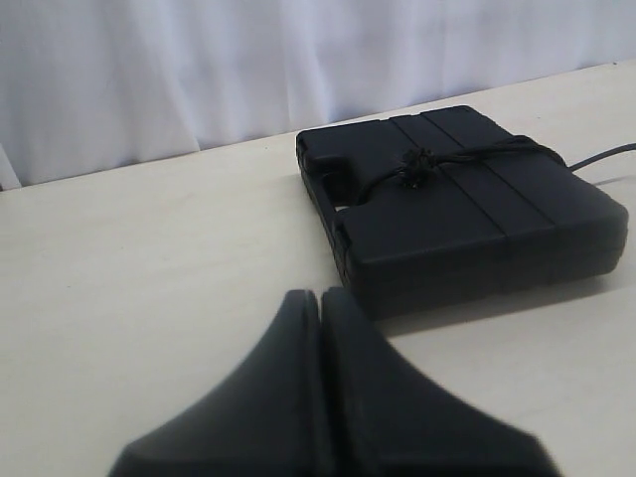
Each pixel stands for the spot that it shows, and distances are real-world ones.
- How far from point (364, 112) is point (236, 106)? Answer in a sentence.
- It comes to 19.4cm.
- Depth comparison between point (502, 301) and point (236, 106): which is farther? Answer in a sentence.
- I think point (236, 106).
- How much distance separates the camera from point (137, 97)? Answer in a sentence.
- It's roughly 59.5cm from the lens.
